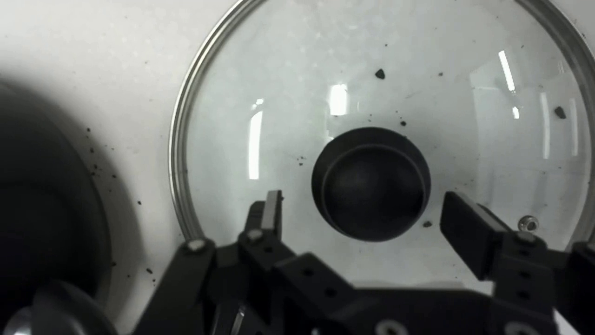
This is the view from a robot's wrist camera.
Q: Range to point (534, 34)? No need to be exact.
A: Roughly 181 mm from the viewpoint.
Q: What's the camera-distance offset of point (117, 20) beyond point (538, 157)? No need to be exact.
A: Looks like 29 mm.
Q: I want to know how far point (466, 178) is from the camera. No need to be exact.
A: That's 200 mm.
